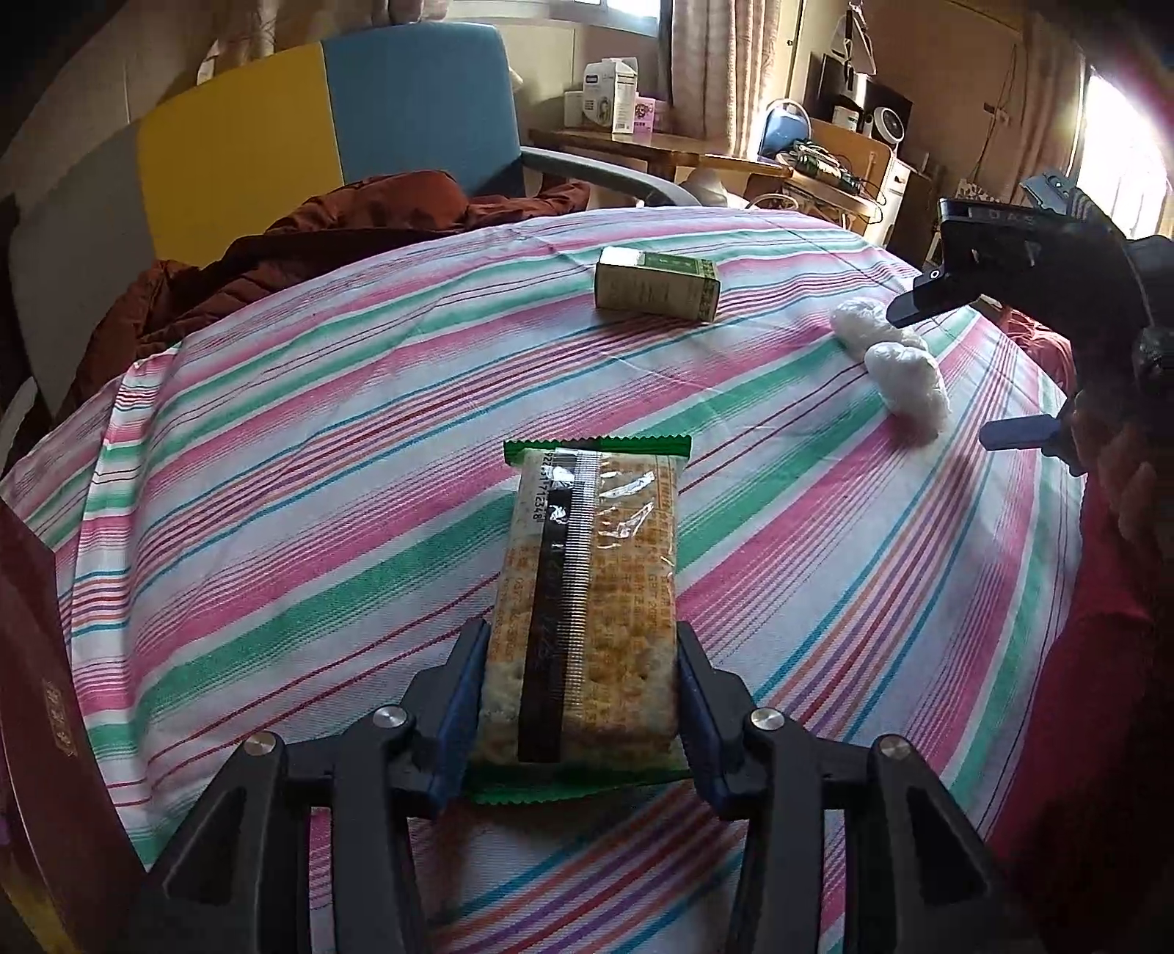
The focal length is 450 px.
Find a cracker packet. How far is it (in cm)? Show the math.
Position in the image: (588, 602)
Edges: (494, 605), (675, 607)
Size in pixels = sqrt((675 - 494)^2 + (607 - 605)^2) = 181 px
Actual size: about 4.5 cm
Depth = focal length * actual size / size in pixels = 450 * 4.5 / 181 = 11.2 cm
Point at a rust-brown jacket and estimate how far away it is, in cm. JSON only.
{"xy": [309, 235], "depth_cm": 32.9}
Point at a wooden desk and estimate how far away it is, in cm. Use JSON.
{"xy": [646, 151], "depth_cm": 70.1}
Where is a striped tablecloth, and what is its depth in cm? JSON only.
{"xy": [294, 470], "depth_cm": 16.0}
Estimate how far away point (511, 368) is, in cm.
20.8
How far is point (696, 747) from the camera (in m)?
0.079
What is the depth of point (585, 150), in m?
0.854
